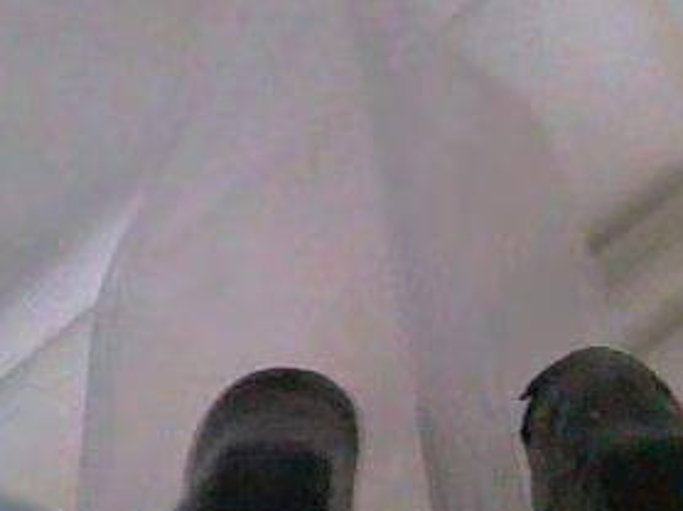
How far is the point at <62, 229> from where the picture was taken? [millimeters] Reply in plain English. Looks like 292 millimetres.
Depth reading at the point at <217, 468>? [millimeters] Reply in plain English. About 76 millimetres.
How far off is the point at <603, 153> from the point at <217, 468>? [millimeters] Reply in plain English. approx 268 millimetres
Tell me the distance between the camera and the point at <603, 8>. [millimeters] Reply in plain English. It's about 289 millimetres away.
